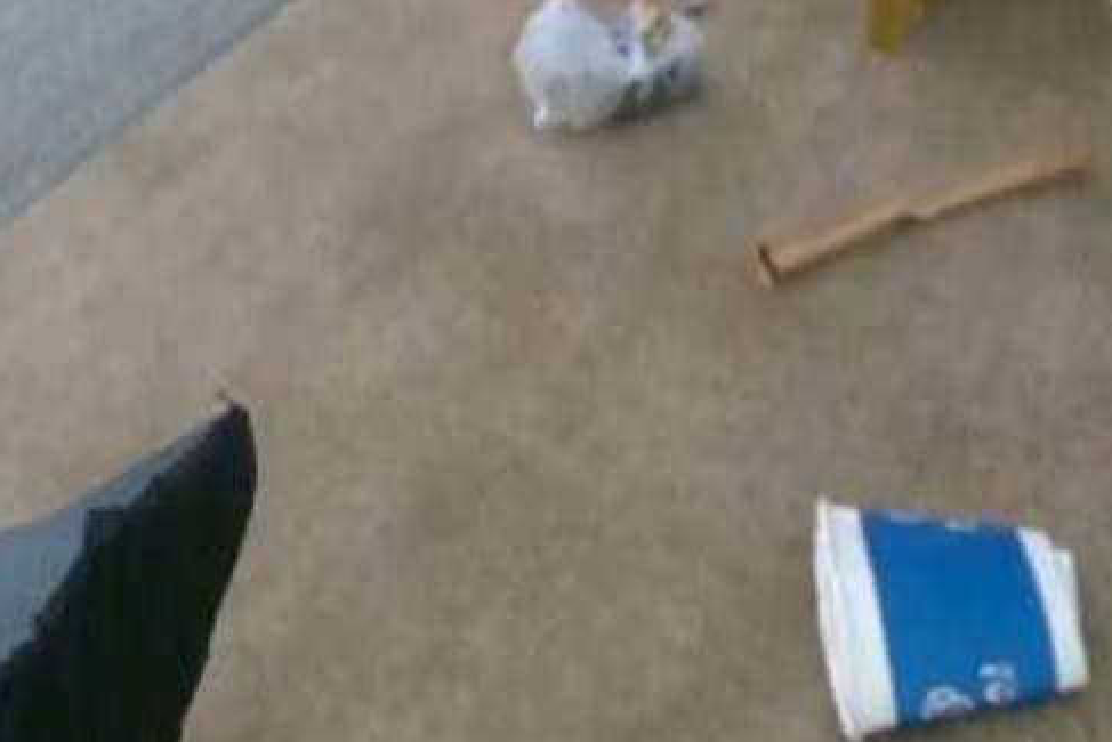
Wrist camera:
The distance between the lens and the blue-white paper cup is 507 millimetres.
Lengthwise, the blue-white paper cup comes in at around 120 millimetres.
